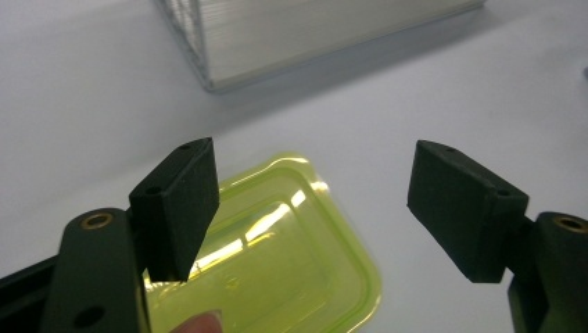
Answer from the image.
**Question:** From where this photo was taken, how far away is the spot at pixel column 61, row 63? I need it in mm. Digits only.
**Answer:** 264

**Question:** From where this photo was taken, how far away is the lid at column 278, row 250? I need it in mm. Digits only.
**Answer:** 220

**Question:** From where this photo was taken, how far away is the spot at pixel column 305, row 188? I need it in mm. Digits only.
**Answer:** 246

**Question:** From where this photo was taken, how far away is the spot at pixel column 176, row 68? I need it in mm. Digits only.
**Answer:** 281

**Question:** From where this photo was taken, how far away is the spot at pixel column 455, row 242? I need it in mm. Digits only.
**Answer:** 85

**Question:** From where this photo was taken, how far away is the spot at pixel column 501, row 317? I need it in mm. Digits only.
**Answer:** 222

